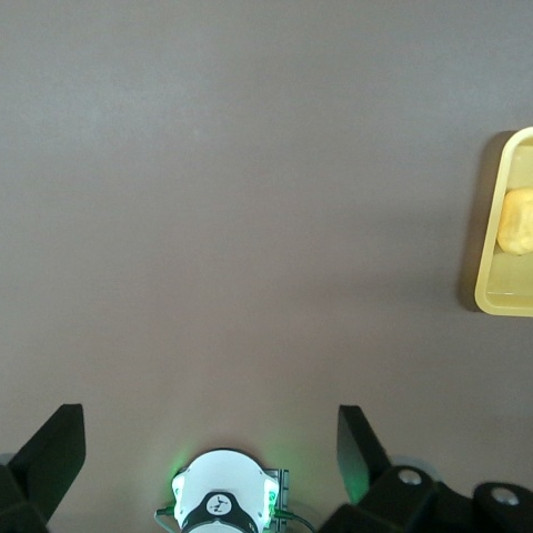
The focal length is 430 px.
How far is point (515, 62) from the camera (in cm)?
55.5
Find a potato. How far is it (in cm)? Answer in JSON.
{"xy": [528, 208], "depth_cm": 56.3}
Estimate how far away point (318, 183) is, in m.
0.61
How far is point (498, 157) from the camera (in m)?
0.59
